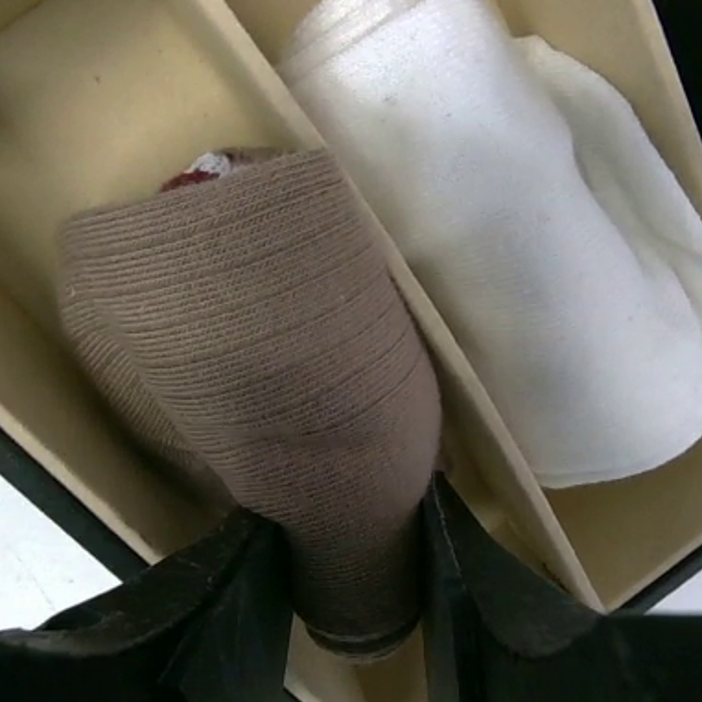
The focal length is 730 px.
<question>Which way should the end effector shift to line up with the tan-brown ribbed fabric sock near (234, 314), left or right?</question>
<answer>Should be left.</answer>
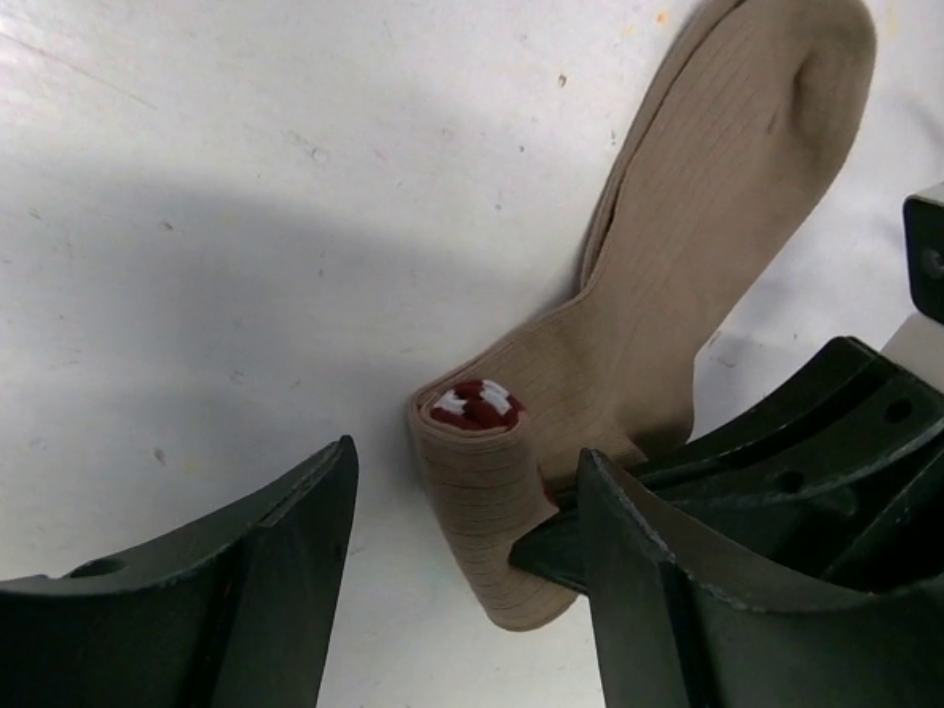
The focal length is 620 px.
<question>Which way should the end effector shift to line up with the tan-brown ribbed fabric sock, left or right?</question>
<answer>Should be right.</answer>
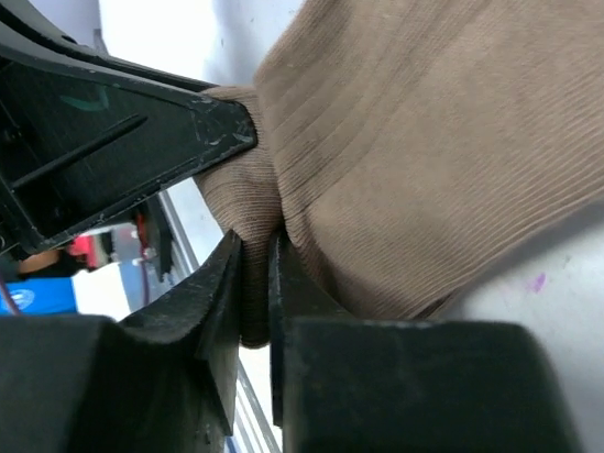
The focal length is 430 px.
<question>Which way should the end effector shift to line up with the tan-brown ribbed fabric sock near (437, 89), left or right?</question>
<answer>Should be right.</answer>
